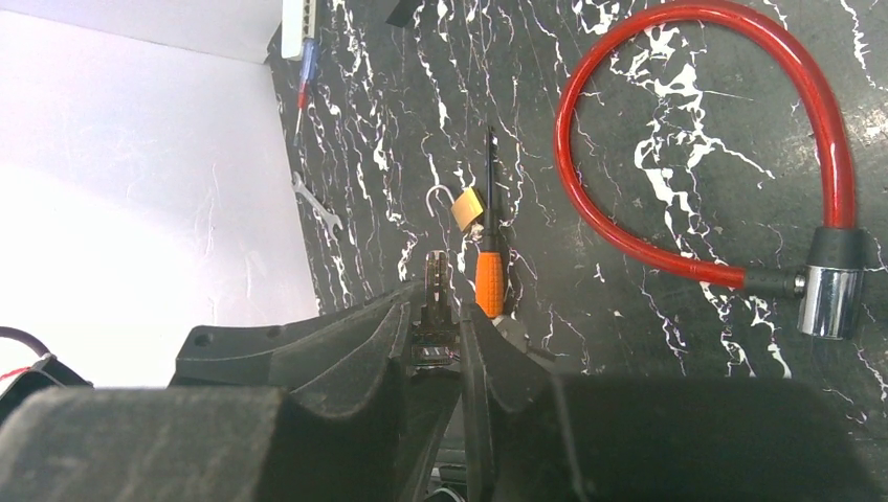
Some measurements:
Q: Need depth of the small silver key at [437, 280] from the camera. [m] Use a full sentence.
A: The camera sees the small silver key at [437, 280] at a depth of 0.149 metres.
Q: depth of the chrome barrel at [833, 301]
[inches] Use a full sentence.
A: In this image, the depth of the chrome barrel at [833, 301] is roughly 9.5 inches.
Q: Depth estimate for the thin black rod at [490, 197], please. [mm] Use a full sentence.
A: Seen from the camera, the thin black rod at [490, 197] lies at a depth of 439 millimetres.
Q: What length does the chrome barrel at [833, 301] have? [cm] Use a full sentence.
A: The estimated length of the chrome barrel at [833, 301] is 3.8 centimetres.
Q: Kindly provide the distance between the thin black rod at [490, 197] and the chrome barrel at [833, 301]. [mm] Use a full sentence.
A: A string stretched from the thin black rod at [490, 197] to the chrome barrel at [833, 301] would measure 270 millimetres.
